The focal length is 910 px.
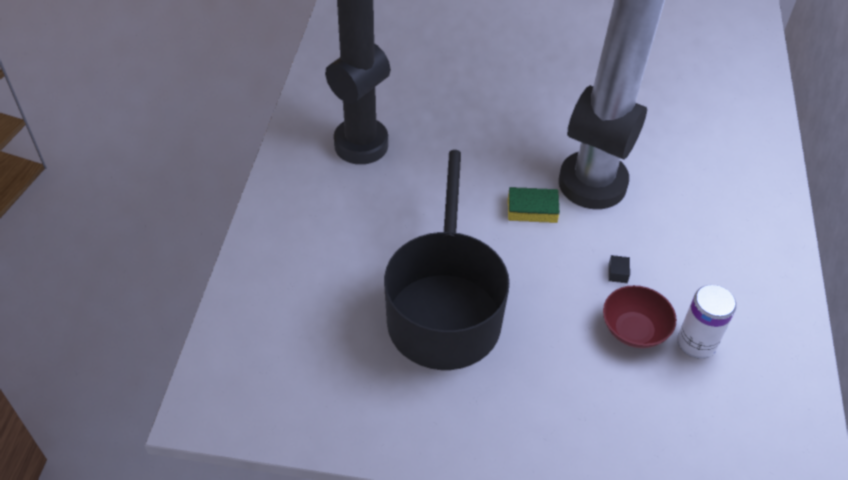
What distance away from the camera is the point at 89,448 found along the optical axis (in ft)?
7.511

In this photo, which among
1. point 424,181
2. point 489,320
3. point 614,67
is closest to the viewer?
point 489,320

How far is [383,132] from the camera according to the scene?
1777mm

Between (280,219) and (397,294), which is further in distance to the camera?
(280,219)

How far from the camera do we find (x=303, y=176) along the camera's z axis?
68.72 inches

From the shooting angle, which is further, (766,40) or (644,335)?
(766,40)

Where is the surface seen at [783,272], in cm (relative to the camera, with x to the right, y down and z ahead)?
(63.8, 5.8, 161.8)

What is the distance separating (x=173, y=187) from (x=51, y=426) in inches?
33.51

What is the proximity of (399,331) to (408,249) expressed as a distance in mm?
144

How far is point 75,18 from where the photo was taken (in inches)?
133.75

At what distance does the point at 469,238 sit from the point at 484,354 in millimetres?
192

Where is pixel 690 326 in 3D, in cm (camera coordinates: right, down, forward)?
(42.6, 13.8, 145.7)

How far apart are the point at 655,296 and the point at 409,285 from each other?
16.44 inches

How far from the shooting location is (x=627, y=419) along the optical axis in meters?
1.426

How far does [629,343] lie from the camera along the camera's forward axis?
1.470 meters

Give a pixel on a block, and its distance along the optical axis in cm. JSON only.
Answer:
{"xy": [619, 269], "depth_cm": 158.6}

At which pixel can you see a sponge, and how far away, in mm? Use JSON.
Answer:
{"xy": [533, 205], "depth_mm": 1668}

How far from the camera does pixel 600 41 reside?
202.6cm

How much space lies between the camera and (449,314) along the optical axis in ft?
5.058
